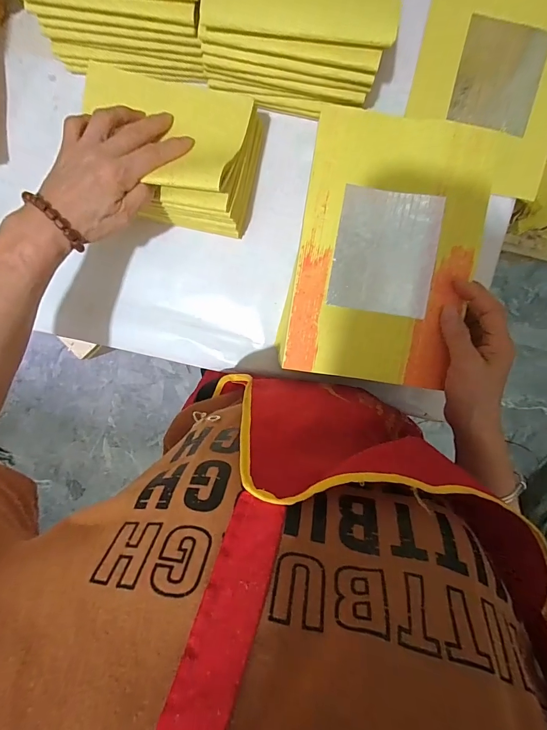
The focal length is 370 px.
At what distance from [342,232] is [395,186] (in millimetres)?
60

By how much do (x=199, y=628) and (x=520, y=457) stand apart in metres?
1.63

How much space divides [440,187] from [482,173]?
0.04 m

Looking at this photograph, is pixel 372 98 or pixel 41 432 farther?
pixel 41 432

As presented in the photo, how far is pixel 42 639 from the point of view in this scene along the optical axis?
14.6cm

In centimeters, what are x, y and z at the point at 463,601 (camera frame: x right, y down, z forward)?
(8.7, 10.8, 16.9)

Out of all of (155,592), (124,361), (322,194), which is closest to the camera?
(155,592)

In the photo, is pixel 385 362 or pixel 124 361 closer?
pixel 385 362

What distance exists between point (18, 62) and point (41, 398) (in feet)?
4.15

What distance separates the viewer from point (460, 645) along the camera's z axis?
0.15 meters

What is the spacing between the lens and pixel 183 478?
0.20 meters

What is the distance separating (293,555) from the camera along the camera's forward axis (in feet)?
0.57

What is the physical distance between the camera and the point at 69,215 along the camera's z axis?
0.30 metres

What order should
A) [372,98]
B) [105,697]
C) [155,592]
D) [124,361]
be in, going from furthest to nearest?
1. [124,361]
2. [372,98]
3. [155,592]
4. [105,697]

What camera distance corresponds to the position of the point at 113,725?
0.409 ft

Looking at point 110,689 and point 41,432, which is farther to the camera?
point 41,432

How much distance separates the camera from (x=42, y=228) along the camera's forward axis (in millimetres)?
295

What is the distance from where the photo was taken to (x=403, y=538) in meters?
0.19

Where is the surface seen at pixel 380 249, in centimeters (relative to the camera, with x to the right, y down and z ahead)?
(9.5, -10.2, 32.6)

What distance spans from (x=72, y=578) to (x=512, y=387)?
5.069 feet

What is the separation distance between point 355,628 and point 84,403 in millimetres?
1463

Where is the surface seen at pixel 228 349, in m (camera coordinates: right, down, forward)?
(-0.054, -0.019, 0.448)

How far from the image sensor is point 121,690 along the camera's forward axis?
5.22 inches
